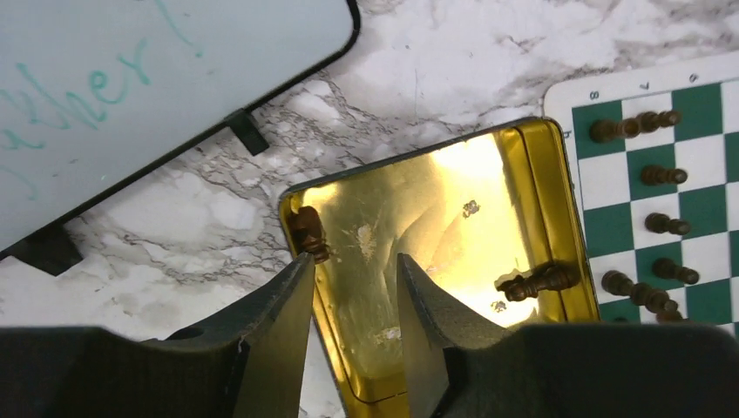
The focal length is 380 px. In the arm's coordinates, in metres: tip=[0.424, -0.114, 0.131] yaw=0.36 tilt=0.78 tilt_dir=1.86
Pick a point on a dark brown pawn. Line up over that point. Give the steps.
Dark brown pawn: at (658, 174)
Spot straight below the gripper: (349, 225)
Offset right in the image ≈ 0.216 m
Offset up in the image ≈ 0.034 m
Image right, in the arm's axes = (cos(yaw), sin(yaw)) = (cos(0.36), sin(0.36)) = (0.936, 0.352)
Image up, in the arm's axes = (-sin(yaw), cos(yaw)) = (-0.352, 0.936)
Move = offset right × image right + offset up × image up = 0.216 × (0.936, 0.352) + 0.034 × (-0.352, 0.936) = (0.190, 0.108) m
New position = tip + move = (0.424, -0.114) + (0.190, 0.108) = (0.614, -0.006) m
Length of the move = √(0.190² + 0.108²) = 0.219 m
Already lined up (within 0.02 m)? 0.219 ≥ 0.02, so no
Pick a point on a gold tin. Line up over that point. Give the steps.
Gold tin: at (463, 204)
Spot straight below the gripper: (349, 225)
Offset right in the image ≈ 0.079 m
Offset up in the image ≈ 0.014 m
Image right, in the arm's axes = (cos(yaw), sin(yaw)) = (cos(0.36), sin(0.36)) = (0.936, 0.352)
Image up, in the arm's axes = (-sin(yaw), cos(yaw)) = (-0.352, 0.936)
Move = offset right × image right + offset up × image up = 0.079 × (0.936, 0.352) + 0.014 × (-0.352, 0.936) = (0.069, 0.041) m
New position = tip + move = (0.424, -0.114) + (0.069, 0.041) = (0.493, -0.073) m
Length of the move = √(0.069² + 0.041²) = 0.080 m
Already lined up (within 0.02 m)? 0.080 ≥ 0.02, so no
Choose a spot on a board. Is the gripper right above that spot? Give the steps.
Board: at (691, 87)
Spot straight below the gripper: (349, 225)
Offset right in the image ≈ 0.239 m
Offset up in the image ≈ 0.095 m
Image right, in the arm's axes = (cos(yaw), sin(yaw)) = (cos(0.36), sin(0.36)) = (0.936, 0.352)
Image up, in the arm's axes = (-sin(yaw), cos(yaw)) = (-0.352, 0.936)
Move = offset right × image right + offset up × image up = 0.239 × (0.936, 0.352) + 0.095 × (-0.352, 0.936) = (0.190, 0.173) m
New position = tip + move = (0.424, -0.114) + (0.190, 0.173) = (0.614, 0.059) m
Length of the move = √(0.190² + 0.173²) = 0.257 m
Lined up (within 0.02 m)? 0.257 ≥ 0.02, so no
